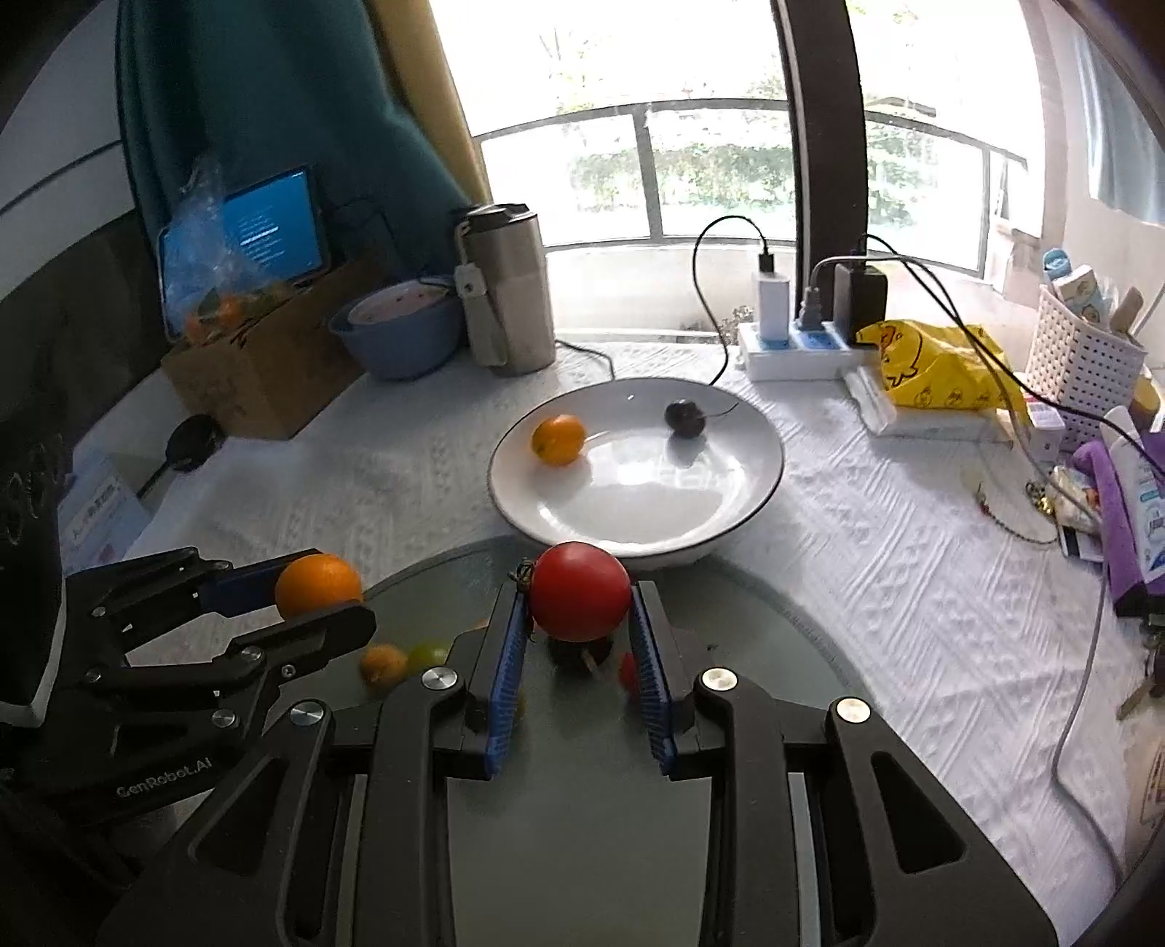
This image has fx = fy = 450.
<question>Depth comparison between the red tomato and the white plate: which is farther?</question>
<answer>white plate</answer>
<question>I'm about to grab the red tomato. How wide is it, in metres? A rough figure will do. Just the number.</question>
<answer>0.03</answer>
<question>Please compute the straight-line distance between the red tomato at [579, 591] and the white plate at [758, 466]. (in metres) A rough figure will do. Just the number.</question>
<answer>0.18</answer>
